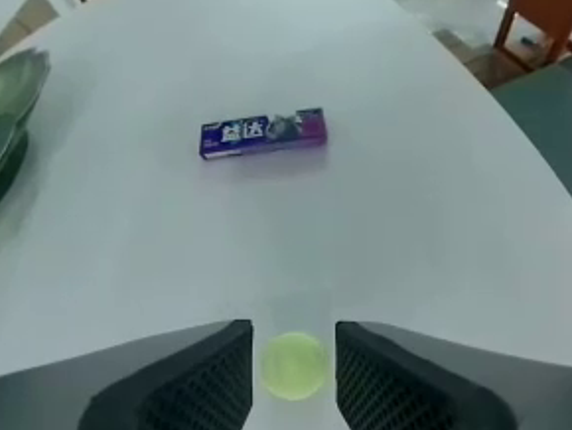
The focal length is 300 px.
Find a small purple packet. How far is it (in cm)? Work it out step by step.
Location: (259, 135)
Edges: (200, 141), (323, 126)
Span in the image = sqrt((323 - 200)^2 + (141 - 126)^2) = 124 px
Actual span: about 7.3 cm
Distance from the camera = focal length * actual span / span in the image = 300 * 7.3 / 124 = 17.7 cm
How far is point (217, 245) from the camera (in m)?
0.15
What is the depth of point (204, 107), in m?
0.21
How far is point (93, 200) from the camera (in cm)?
18.0
